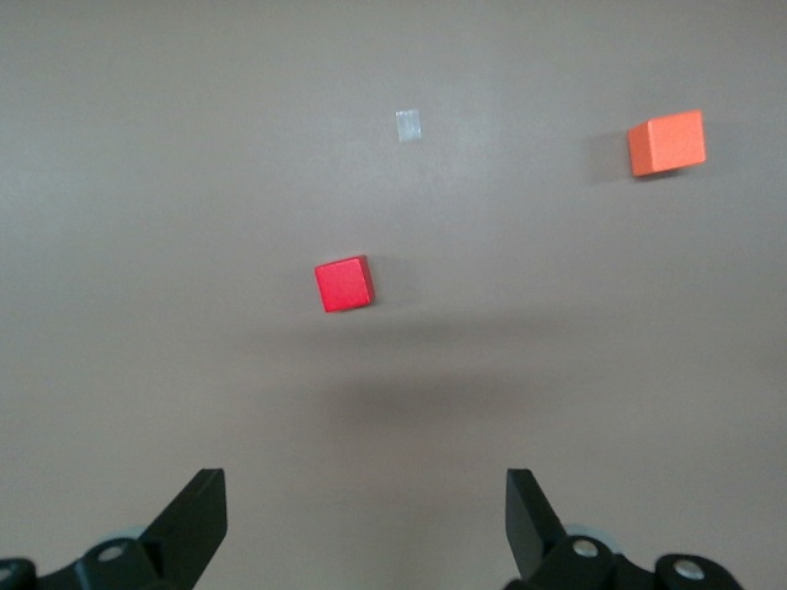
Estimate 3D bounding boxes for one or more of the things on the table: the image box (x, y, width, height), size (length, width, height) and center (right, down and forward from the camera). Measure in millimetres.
- orange block: [628, 109, 78, 68]; [60, 51, 39]; [269, -150, 473] mm
- red cube: [315, 256, 60, 56]; [52, 50, 47]; [-49, -13, 508] mm

